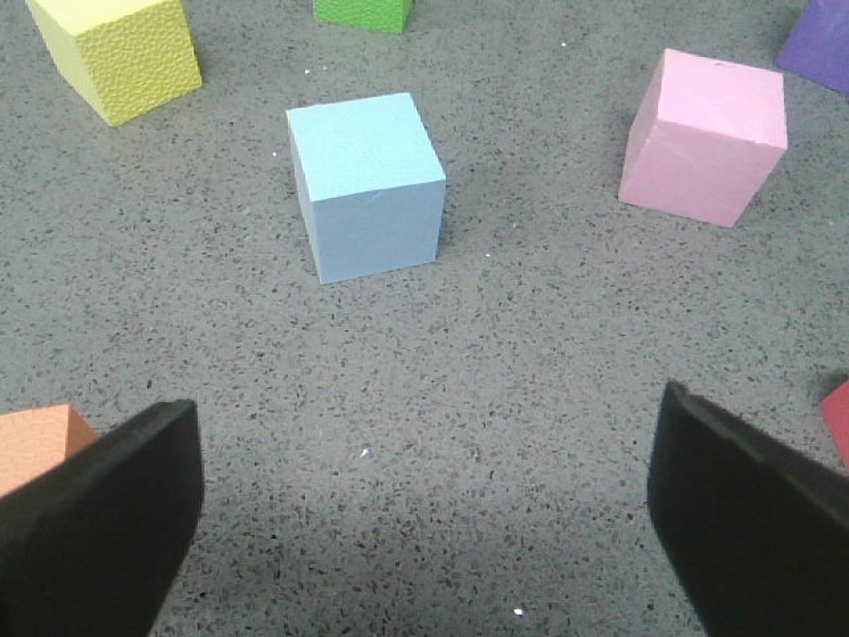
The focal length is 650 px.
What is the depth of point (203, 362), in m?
0.29
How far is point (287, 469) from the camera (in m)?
0.27
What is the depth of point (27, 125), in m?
0.37
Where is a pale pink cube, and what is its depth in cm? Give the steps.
Position in the image: (709, 132)
Endpoints: (689, 216), (727, 63)
Size in the image = √((727 − 689)² + (216 − 63)²) = 158 px
Real size ≈ 8.0 cm
Distance from the camera = focal length × real size ÷ size in the image = 650 × 8.0 ÷ 158 = 32.9 cm
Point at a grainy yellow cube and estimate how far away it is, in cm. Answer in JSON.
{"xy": [125, 52], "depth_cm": 34.9}
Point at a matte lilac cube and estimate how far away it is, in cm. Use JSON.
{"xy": [815, 52], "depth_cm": 42.6}
